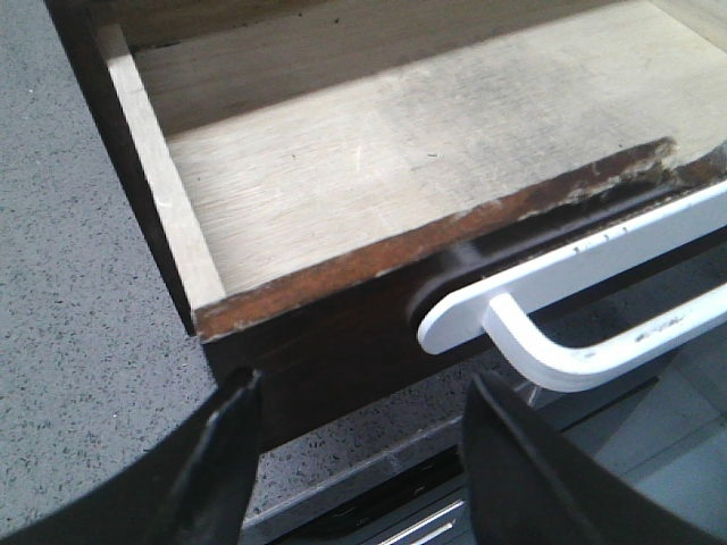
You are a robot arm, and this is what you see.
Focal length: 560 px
how far ahead of the gripper tips is the pale wooden board near (x=311, y=156) along its axis
[millimetres] Return JSON. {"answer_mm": 168}
How far must you still advance to be level with the white handle near (x=559, y=368)? [millimetres] Return JSON. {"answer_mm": 28}
To line the hand up with the pale wooden board near (x=311, y=156), how far left or right, and how far up or down? [millimetres] Return JSON. Positive means right and up. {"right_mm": -22, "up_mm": 20}
Looking at the image, is the white handle near (x=559, y=368) situated on the gripper's left or right? Return JSON. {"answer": "right"}
